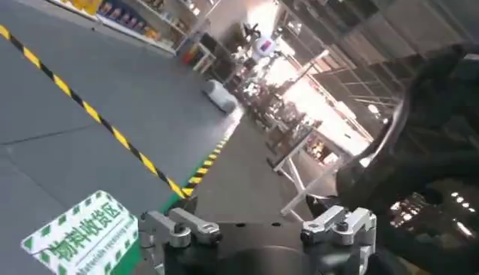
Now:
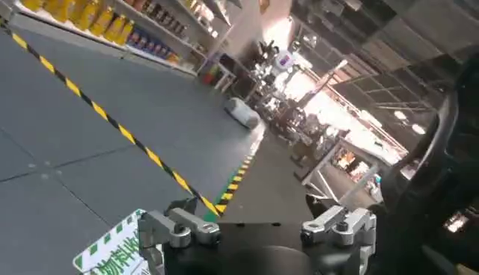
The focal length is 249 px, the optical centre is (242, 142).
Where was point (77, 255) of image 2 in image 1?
[27, 236]
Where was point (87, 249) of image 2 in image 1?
[39, 230]
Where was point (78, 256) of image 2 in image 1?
[28, 238]
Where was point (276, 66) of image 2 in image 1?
[256, 51]
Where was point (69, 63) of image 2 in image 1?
[29, 30]
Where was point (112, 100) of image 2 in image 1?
[78, 75]
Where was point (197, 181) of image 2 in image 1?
[166, 164]
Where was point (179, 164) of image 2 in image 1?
[147, 146]
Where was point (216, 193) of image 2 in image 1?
[184, 177]
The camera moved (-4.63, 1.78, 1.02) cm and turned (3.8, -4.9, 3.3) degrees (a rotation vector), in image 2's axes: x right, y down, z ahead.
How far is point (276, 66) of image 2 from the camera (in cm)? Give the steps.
Same point in image 1: (256, 51)
Lens distortion: small
With the camera's turn undone = (256, 51) rotated by (-3.8, 4.9, -3.3) degrees = (272, 67)
Disparity in x = 272 - 276 = -4 px, too small to triangulate
Depth by eye ≈ 420.7 cm
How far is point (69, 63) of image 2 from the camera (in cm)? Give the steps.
Same point in image 1: (29, 30)
Lens distortion: small
With the camera's turn undone = (29, 30) rotated by (-3.8, 4.9, -3.3) degrees = (63, 66)
Disparity in x = 63 - 69 = -6 px, too small to triangulate
Depth by eye ≈ 151.3 cm
